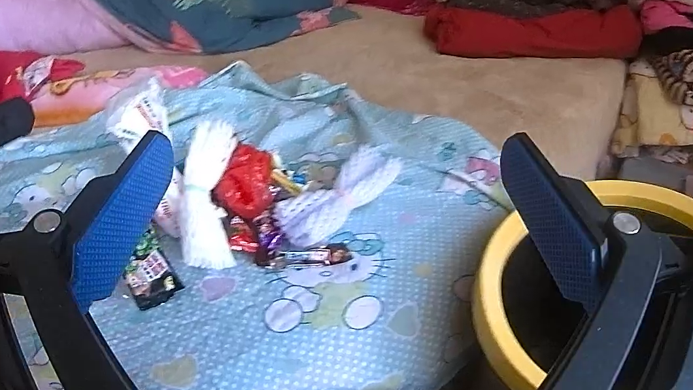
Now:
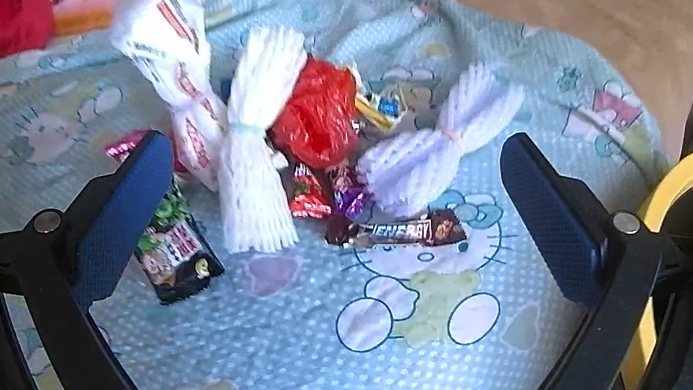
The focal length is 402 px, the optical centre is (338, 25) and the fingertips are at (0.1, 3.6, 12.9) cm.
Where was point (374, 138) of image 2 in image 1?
[286, 196]
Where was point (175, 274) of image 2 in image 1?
[150, 287]
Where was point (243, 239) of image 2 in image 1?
[197, 260]
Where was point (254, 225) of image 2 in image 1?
[204, 250]
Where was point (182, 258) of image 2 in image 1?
[155, 276]
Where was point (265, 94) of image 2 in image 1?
[209, 165]
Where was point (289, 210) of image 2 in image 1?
[229, 245]
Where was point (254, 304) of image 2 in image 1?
[206, 306]
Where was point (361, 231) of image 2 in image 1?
[277, 256]
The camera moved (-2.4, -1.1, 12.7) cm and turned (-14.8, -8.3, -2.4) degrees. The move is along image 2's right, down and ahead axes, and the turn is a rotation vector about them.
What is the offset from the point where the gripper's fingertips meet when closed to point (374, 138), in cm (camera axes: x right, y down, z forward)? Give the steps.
Match in image 1: (286, 196)
Lens distortion: too large to triangulate
Estimated depth ≈ 28.3 cm
Right of the camera ≈ 2.6 cm
Down from the camera ≈ 8.2 cm
Offset = (right, down, depth) - fingertips = (2.6, 8.2, 28.3) - (0.1, 3.6, 12.9) = (2.5, 4.6, 15.4) cm
Would closing now pinch that exact spot? no
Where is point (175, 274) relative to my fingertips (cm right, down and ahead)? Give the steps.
Match in image 1: (150, 287)
Lens distortion: too large to triangulate
Estimated depth ≈ 18.7 cm
Right of the camera ≈ -9.5 cm
Down from the camera ≈ 14.6 cm
Offset = (right, down, depth) - fingertips = (-9.5, 14.6, 18.7) - (0.1, 3.6, 12.9) = (-9.6, 11.0, 5.8) cm
Would closing now pinch that exact spot? no
